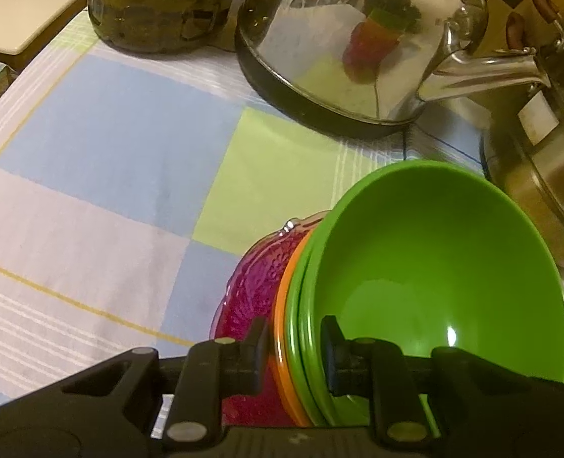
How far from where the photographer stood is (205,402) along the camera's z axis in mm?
71

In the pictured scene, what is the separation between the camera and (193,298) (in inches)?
9.68

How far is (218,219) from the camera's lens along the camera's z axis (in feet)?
0.918

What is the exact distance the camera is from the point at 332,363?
10.5cm

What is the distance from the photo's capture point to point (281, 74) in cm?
32.3

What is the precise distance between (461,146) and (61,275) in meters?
0.449

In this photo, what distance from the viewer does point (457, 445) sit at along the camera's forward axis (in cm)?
5.2

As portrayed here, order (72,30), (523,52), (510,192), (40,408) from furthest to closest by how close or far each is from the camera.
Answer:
(510,192) > (72,30) > (523,52) > (40,408)

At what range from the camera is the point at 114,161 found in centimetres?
27.1

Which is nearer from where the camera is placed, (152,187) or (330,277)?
(330,277)

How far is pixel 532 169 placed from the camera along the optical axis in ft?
1.098

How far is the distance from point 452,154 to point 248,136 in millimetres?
251

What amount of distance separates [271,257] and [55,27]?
1.057m

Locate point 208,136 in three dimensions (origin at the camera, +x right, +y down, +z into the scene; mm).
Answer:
(-64, -79, 312)

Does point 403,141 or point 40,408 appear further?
point 403,141

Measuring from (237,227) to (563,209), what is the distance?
0.332 metres

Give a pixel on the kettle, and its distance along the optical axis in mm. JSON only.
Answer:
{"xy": [358, 30], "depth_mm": 275}

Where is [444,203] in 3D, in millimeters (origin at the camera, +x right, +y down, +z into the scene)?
(86, -14, 185)
